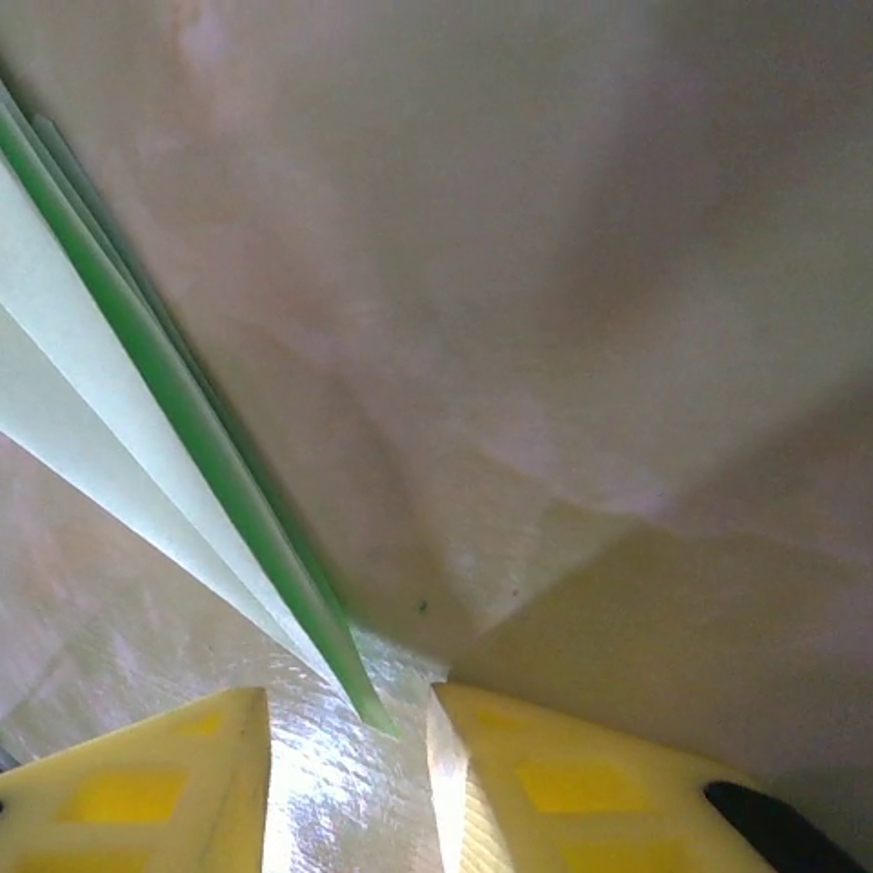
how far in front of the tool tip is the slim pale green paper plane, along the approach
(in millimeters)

43 millimeters from the fingertips.

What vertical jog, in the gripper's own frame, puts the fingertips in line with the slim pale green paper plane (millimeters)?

A correction of 43 millimeters up.

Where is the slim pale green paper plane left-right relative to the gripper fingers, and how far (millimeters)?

Roughly 52 millimeters to the left for the slim pale green paper plane.

